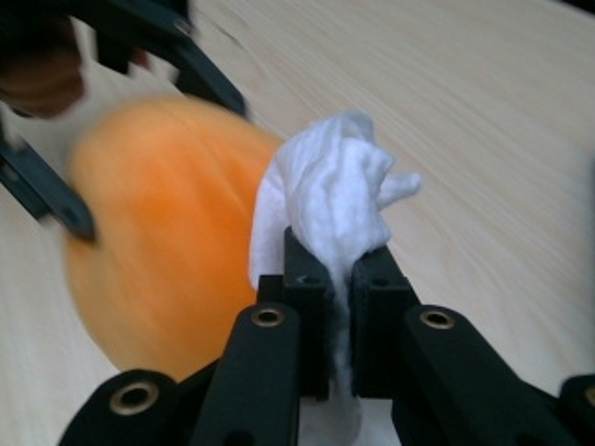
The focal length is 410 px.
distance from camera to the crumpled white wipe at (x=331, y=190)? Answer in a sentence. The depth is 9.0cm.
distance from camera to the point at (x=125, y=164)? Answer in a sentence. The depth is 12.6cm.
distance from camera to the point at (x=307, y=170)? Answer in a sentence. The depth is 9.5cm.
distance from camera to the point at (x=177, y=168)? Answer in a sentence. The depth is 11.2cm.
distance from camera to the point at (x=287, y=183)? Answer in a sentence. The depth is 9.7cm.
distance from camera to the point at (x=521, y=341)? Answer in a sentence. The depth is 20.5cm.
